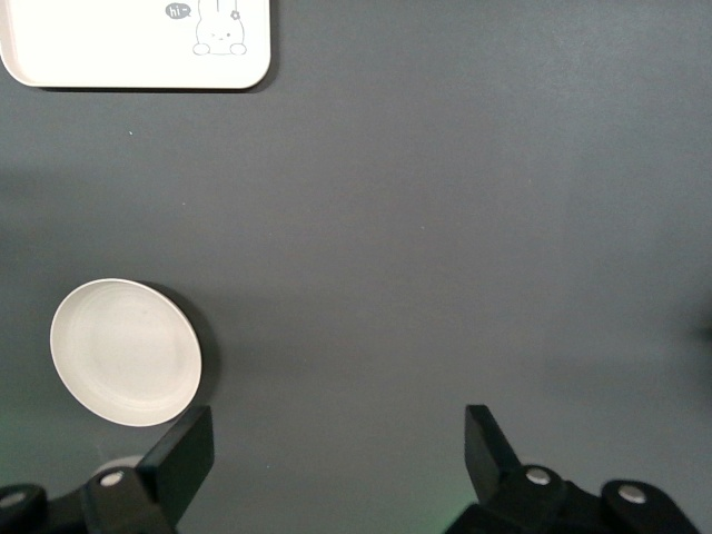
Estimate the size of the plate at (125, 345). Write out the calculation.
Actual size ≈ 19.3 cm
Opposite edges: (51, 352), (199, 352)
Apparent size = 199 - 51 = 148 px
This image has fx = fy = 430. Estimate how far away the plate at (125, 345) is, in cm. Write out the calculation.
Depth = focal length × actual size / apparent size = 430 × 19.3 / 148 = 56.1 cm
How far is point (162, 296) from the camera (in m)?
0.512
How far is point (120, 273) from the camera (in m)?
0.537
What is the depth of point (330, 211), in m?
0.494
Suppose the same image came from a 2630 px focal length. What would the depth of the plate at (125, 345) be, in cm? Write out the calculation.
Depth = focal length × actual size / apparent size = 2630 × 19.3 / 148 = 343.0 cm
